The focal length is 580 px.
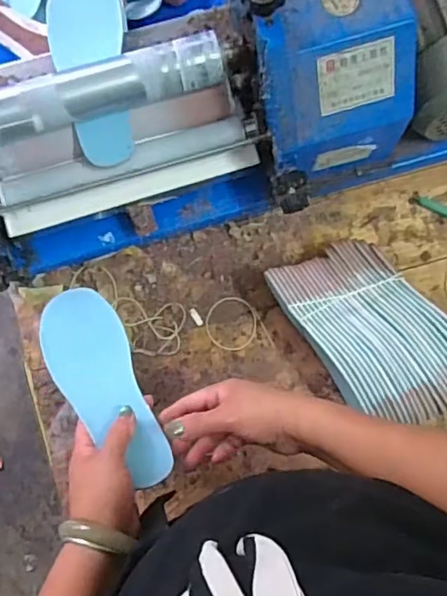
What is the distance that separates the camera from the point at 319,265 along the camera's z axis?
69.5cm

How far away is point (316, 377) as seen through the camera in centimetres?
71.2

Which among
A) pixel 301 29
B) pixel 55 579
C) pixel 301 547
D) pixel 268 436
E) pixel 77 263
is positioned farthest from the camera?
pixel 77 263

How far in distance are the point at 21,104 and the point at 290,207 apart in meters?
0.298

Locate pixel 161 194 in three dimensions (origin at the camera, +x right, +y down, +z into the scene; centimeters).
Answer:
(-7.4, -12.1, 69.2)

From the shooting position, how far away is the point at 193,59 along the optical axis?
1.958 ft

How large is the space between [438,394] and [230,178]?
0.346 metres

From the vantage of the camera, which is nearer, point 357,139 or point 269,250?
point 357,139

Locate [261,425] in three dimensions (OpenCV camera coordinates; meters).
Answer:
(0.032, 0.112, 0.497)

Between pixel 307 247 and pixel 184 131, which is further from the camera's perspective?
pixel 307 247

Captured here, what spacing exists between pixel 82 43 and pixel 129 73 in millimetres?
95

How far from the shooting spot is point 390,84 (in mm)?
606

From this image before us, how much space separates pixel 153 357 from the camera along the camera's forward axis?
0.726 m

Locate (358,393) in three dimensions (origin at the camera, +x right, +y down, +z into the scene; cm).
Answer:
(15.2, 10.9, 64.8)

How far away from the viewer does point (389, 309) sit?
26.18 inches

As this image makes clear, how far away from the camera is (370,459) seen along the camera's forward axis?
445 millimetres

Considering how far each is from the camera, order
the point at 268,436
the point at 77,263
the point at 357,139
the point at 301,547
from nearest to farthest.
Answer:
the point at 301,547
the point at 268,436
the point at 357,139
the point at 77,263

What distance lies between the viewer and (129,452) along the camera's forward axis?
51.4cm

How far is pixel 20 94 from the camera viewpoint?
0.591 meters

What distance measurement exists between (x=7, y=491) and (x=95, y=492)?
41.06 inches

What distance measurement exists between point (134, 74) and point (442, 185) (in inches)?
16.87

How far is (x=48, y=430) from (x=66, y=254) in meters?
0.224
